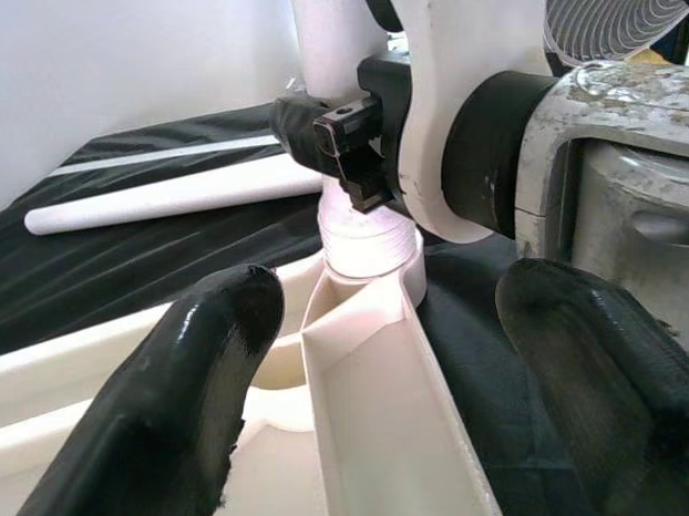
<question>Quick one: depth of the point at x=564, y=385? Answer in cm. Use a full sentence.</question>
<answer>The point at x=564, y=385 sits 7.3 centimetres from the camera.</answer>
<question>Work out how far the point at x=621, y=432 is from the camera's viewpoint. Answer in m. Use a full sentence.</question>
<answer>From the viewpoint of this photo, the point at x=621, y=432 is 0.062 metres away.</answer>
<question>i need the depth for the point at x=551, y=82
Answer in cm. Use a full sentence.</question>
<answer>Relative to the camera, the point at x=551, y=82 sits at a depth of 10.1 centimetres.</answer>
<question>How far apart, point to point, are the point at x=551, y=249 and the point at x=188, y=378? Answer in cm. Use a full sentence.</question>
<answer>distance from the point at x=551, y=249 to the point at x=188, y=378 is roughly 8.5 centimetres</answer>
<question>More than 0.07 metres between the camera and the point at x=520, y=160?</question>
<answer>Yes.</answer>
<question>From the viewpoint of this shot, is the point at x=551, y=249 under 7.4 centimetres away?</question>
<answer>No.</answer>
